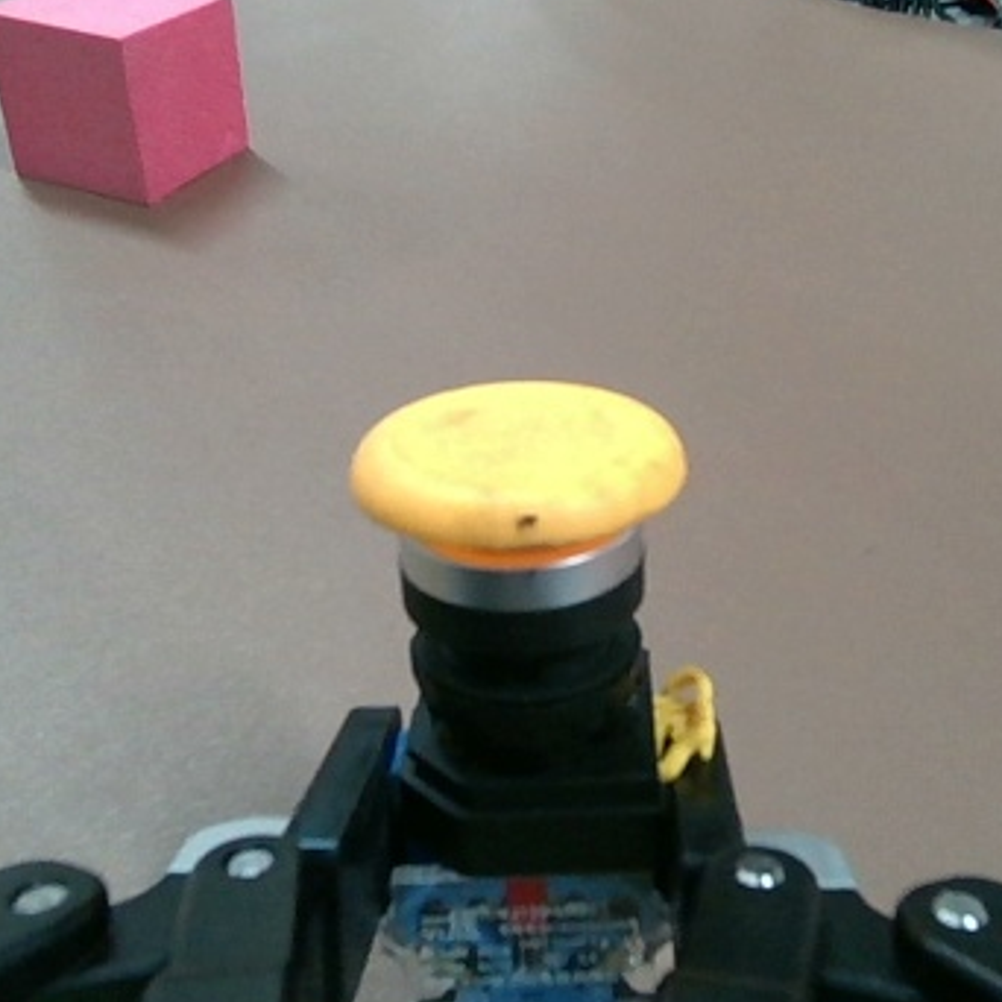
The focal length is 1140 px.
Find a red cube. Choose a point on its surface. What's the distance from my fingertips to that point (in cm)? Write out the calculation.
Where the fingertips would meet: at (532, 822), depth ≈ 16.4 cm
Red cube: at (115, 71), depth ≈ 36.5 cm
Forward = object depth - fingertip depth = 36.5 - 16.4 = 20.1 cm
Right of the fingertips ≈ -14.7 cm
Down from the fingertips ≈ -16.6 cm
Distance = √(forward² + right² + down²) = √(20.1² + (-14.7)² + (-16.6)²) = 29.9 cm
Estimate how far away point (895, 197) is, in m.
0.43
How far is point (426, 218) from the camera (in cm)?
39.8
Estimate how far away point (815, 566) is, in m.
0.27
